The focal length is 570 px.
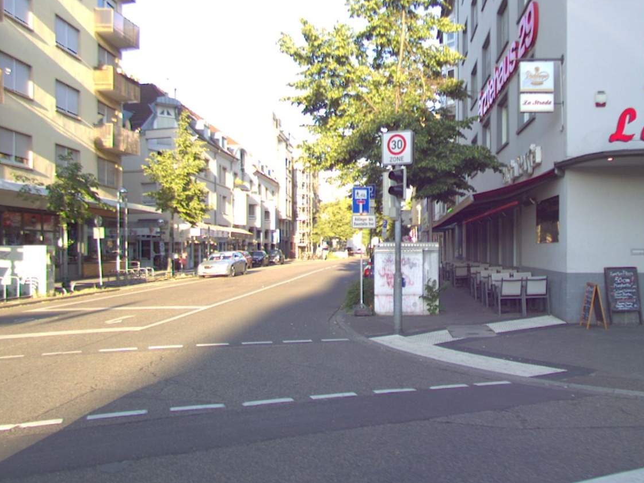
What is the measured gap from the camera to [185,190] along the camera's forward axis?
32.8m

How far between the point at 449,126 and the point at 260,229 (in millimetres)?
58475

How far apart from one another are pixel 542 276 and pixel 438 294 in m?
2.68

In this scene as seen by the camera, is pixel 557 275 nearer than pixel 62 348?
No

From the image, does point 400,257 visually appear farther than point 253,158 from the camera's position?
No

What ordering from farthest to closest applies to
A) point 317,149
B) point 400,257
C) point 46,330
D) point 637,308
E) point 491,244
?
point 491,244, point 317,149, point 400,257, point 46,330, point 637,308

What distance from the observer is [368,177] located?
2989 cm

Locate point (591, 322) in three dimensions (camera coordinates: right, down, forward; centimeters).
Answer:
(513, 149, 1043)

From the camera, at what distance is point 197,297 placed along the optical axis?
63.0 ft

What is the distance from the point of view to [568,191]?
1135cm

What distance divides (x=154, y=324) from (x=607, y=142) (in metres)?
10.1

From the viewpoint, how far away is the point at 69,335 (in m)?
11.2

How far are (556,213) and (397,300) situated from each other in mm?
4022

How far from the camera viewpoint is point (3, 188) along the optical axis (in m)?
22.5

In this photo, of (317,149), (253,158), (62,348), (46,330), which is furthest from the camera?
(253,158)

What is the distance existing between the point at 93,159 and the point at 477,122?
968 inches

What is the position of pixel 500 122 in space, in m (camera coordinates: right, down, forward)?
(6.09, -3.91, 19.02)

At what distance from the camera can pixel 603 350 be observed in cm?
870

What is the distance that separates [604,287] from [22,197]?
20.0m

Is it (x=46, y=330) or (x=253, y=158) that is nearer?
(x=46, y=330)

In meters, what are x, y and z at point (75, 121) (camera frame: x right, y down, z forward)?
(-12.41, -5.96, 30.80)

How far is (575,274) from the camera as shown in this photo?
1116 cm

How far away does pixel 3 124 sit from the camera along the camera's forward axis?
25.4 meters
